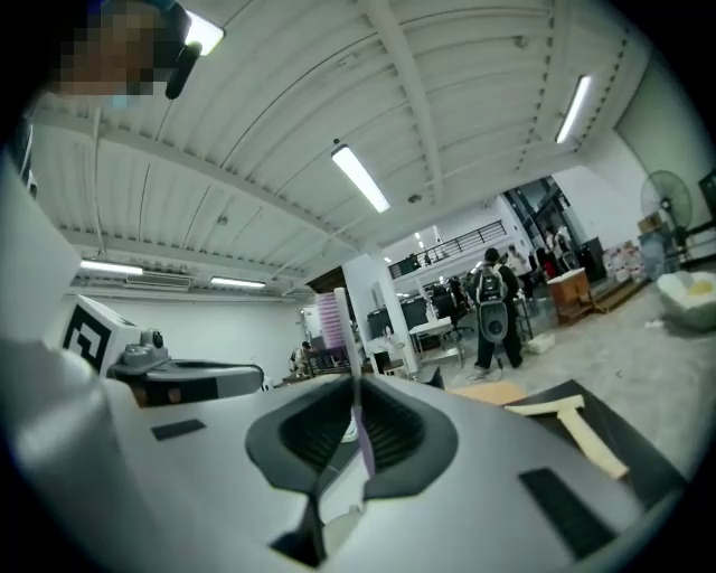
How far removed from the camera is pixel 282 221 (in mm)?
2324

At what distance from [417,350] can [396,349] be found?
0.791 metres

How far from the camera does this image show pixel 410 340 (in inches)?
118.72

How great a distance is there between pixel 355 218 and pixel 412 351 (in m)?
2.598

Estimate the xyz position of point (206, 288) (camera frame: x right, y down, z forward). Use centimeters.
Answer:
(-380.4, 1.0, 335.4)

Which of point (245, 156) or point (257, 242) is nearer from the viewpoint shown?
point (245, 156)

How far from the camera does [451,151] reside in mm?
1742

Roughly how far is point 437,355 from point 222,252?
4214 mm

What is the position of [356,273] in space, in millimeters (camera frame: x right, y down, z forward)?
(-80, -359, 4271)

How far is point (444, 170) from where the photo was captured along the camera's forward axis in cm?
209.5

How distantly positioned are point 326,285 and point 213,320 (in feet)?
10.026

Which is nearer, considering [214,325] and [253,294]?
[214,325]

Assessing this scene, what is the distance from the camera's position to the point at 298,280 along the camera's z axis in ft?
13.848

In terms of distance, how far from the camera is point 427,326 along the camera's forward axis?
2.707 m

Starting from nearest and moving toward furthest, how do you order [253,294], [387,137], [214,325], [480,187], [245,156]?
1. [245,156]
2. [387,137]
3. [480,187]
4. [214,325]
5. [253,294]

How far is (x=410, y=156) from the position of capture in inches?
69.29

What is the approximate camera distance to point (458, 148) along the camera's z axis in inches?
66.45
